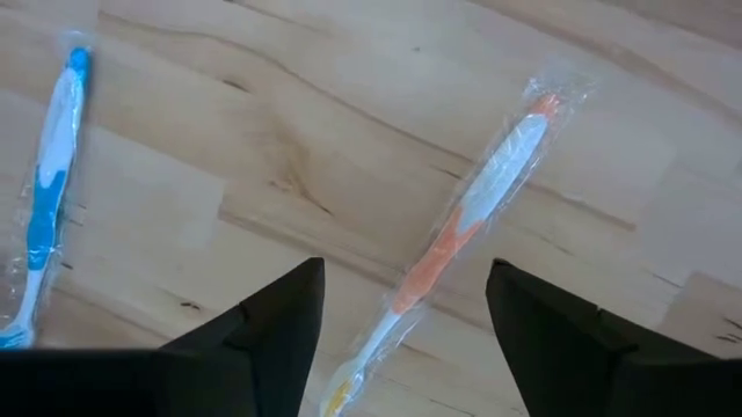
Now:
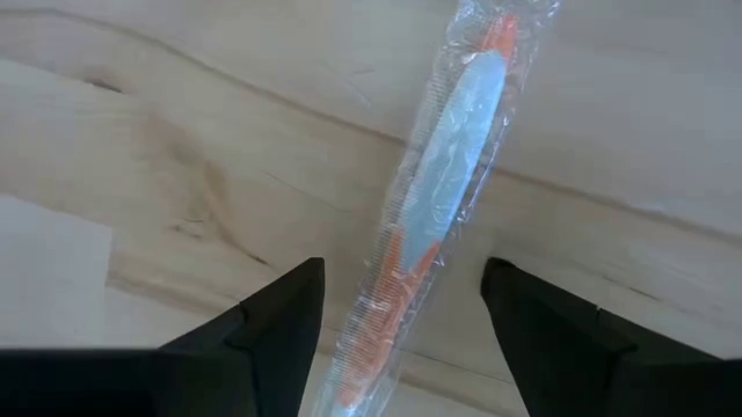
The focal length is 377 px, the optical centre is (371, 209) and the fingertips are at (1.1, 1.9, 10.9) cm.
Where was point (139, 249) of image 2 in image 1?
[244, 196]
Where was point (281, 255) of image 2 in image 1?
[341, 209]
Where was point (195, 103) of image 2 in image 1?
[294, 105]
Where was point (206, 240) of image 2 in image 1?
[291, 193]
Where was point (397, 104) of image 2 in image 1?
[428, 122]
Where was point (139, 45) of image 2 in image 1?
[263, 63]
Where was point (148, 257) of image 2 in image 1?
[249, 202]
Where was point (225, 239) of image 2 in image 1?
[304, 194]
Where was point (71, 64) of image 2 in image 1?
[215, 70]
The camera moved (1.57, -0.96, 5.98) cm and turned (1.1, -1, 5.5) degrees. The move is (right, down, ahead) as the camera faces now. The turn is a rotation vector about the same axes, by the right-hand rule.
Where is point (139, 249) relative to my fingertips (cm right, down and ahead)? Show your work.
Match in image 1: (244, 196)
Lens distortion: small
Without the rotation = (244, 196) rotated by (-1.1, 1, -5.5) degrees = (251, 215)
Parallax in x = 251 - 139 = 112 px
Pixels from centre = 251 - 371 = -120 px
Depth = (focal length * move right - pixels from centre * move ahead) / parallax = (377 * 1.57 - (-120) * 5.98) / 112 = (591.89 - (-717.6)) / 112 = 1309.49 / 112 = 11.7 cm
Right of the camera = (x - centre x) * depth / focal length = (139 - 371) * 11.7 / 377 = -7.2 cm
Down from the camera = (y - centre y) * depth / focal length = (249 - 209) * 11.7 / 377 = 1.2 cm
Offset = (right, down, depth) - fingertips = (-7.2, 1.2, 11.7) - (1.1, 1.9, 10.9) = (-8.3, -0.7, 0.8) cm
Is that point where the fingertips would close? no
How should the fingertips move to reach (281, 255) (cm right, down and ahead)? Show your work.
Match in image 1: (341, 209)
Lens distortion: small
Without the rotation = (341, 209) rotated by (-1.1, 1, -5.5) degrees = (348, 219)
Parallax in x = 348 - 281 = 67 px
Pixels from centre = 348 - 371 = -23 px
Depth = (focal length * move right - pixels from centre * move ahead) / parallax = (377 * 1.57 - (-23) * 5.98) / 67 = (591.89 - (-137.54)) / 67 = 729.43 / 67 = 10.9 cm
Right of the camera = (x - centre x) * depth / focal length = (281 - 371) * 10.9 / 377 = -2.6 cm
Down from the camera = (y - centre y) * depth / focal length = (255 - 209) * 10.9 / 377 = 1.3 cm
Offset = (right, down, depth) - fingertips = (-2.6, 1.3, 10.9) - (1.1, 1.9, 10.9) = (-3.7, -0.6, 0.0) cm
Is that point where the fingertips would close? maybe
